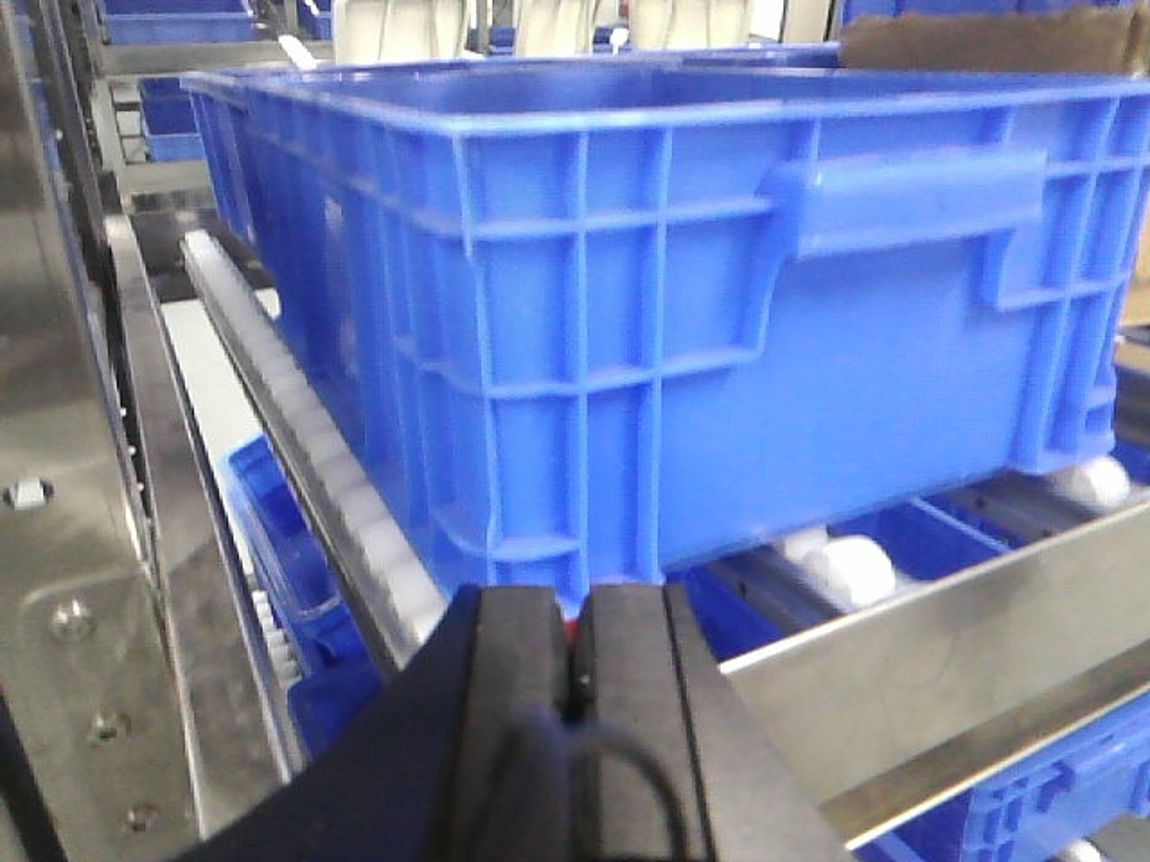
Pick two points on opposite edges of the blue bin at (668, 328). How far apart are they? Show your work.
Real span ≈ 43.3 cm
Opposite edges: (292, 347), (1119, 307)
Apparent span = √((1119 - 292)² + (347 - 307)²) = 828 px
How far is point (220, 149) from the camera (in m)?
0.667
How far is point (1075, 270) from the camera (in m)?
0.347
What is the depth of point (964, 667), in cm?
28.8
